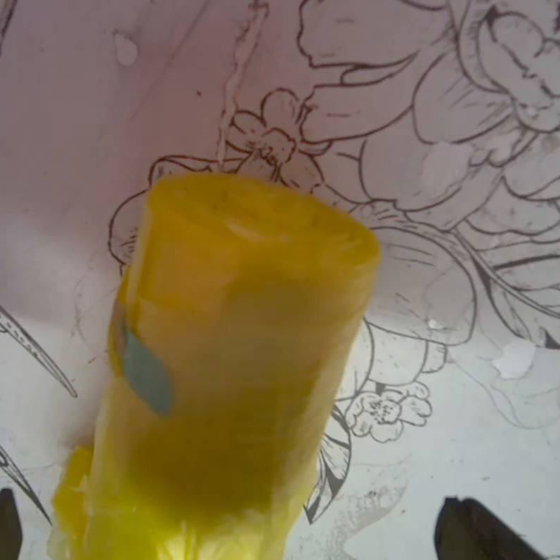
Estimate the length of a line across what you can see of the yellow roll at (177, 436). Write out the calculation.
Real span ≈ 4.5 cm
Opposite edges: (100, 413), (313, 479)
Apparent span = √((313 − 100)² + (479 − 413)²) = 223 px
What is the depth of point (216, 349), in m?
0.08
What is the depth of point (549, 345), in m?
0.13
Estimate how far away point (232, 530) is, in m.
0.09
